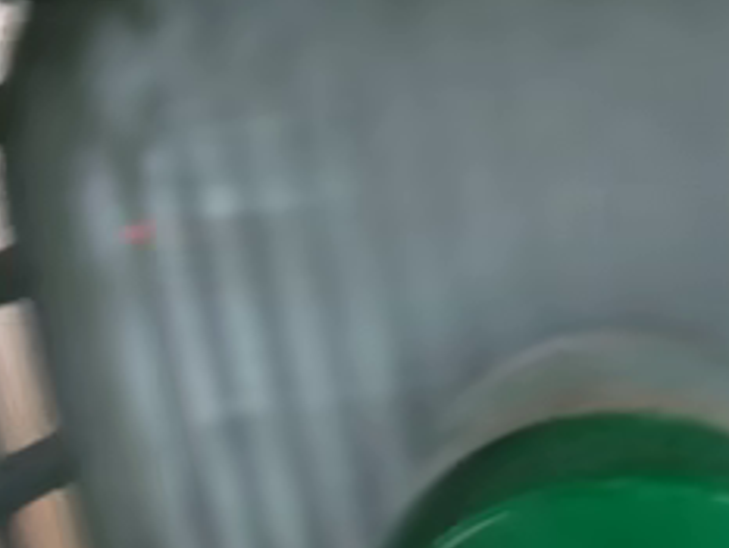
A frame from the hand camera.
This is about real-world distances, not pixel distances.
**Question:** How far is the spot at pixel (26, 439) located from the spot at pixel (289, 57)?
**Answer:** I get 8.5 centimeters.

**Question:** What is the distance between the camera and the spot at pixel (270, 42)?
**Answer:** I'd say 19.0 centimeters.

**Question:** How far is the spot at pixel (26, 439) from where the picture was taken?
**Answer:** It's roughly 18.3 centimeters from the lens.

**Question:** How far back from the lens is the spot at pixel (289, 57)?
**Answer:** The depth is 19.0 centimeters.

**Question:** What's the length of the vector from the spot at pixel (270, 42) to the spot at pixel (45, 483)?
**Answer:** I'd say 9.1 centimeters.

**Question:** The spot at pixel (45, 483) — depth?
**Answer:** It's 18.5 centimeters away.

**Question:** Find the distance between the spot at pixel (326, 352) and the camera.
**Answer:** About 19.5 centimeters from the camera.

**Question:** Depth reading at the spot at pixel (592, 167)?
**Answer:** Depth: 18.0 centimeters.

